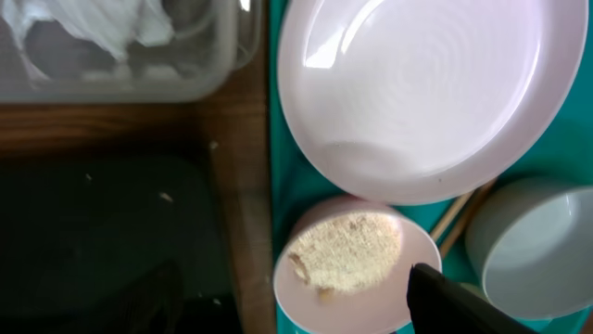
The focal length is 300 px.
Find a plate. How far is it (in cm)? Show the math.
Location: (418, 92)
Edge pixels: (282, 102), (562, 102)
Size in pixels = 562 - 282 = 280 px
True size ≈ 18.1 cm
Distance from the camera = focal length * true size / size in pixels = 300 * 18.1 / 280 = 19.4 cm
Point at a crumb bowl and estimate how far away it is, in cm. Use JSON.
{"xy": [347, 255], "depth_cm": 24.9}
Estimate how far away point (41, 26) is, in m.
0.17
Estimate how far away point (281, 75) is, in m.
0.18
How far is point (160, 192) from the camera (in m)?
0.23
